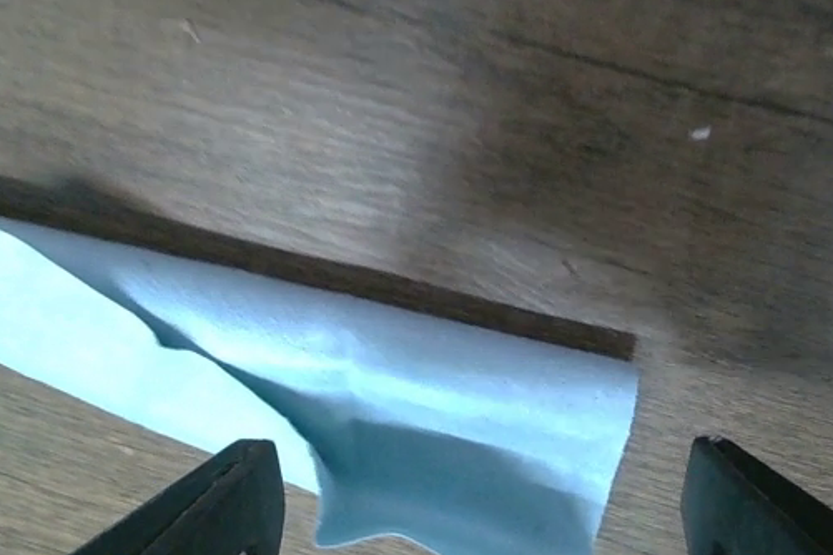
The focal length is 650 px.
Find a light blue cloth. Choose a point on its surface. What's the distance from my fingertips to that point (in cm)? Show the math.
Where the fingertips would meet: pixel (483, 478), depth: about 9.5 cm
Light blue cloth: pixel (469, 442), depth: about 12.6 cm
Ahead = object depth - fingertip depth = 12.6 - 9.5 = 3.1 cm
Right of the fingertips: about -0.2 cm
Down from the fingertips: about 0.4 cm
Straight-line distance = sqrt(ahead^2 + right^2 + down^2) = sqrt(3.1^2 + (-0.2)^2 + 0.4^2) = 3.1 cm
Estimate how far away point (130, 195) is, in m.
0.123
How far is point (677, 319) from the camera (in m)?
0.110
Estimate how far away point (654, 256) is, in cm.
10.7
